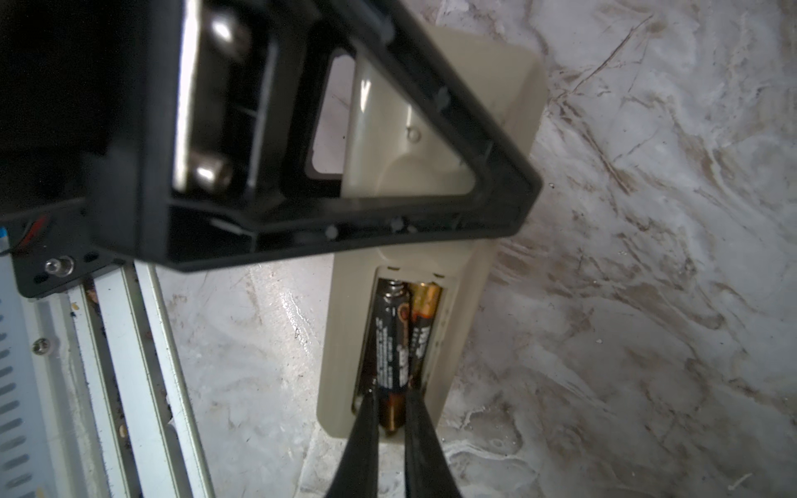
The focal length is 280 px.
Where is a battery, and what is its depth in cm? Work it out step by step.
Location: (391, 301)
Endpoints: (391, 280), (391, 432)
Size in the image = 432 − 280 = 152 px
Physical size ≈ 4.9 cm
Distance from the camera = focal length × physical size ÷ size in the image = 280 × 4.9 ÷ 152 = 9.0 cm
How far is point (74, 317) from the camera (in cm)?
19.3
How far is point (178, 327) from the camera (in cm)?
19.2
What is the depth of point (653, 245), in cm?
19.4
